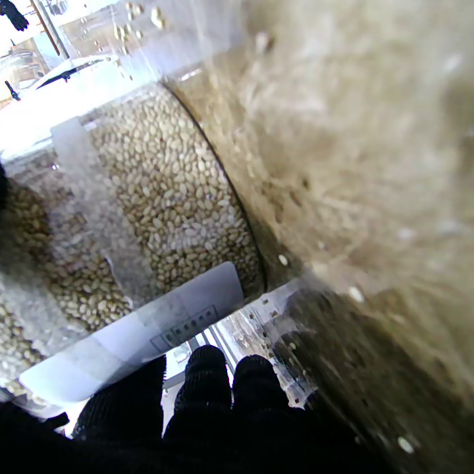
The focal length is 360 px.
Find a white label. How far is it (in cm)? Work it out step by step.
Pixel: (106, 356)
Edge pixels: (37, 395), (239, 283)
Size in pixels = √((239 - 37)² + (395 - 283)²) = 231 px
Physical size ≈ 5.8 cm
Depth = focal length · physical size / size in pixels = 360 · 5.8 / 231 = 9.0 cm
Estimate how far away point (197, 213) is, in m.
0.08
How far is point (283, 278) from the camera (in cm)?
8.7
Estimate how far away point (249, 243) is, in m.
0.09
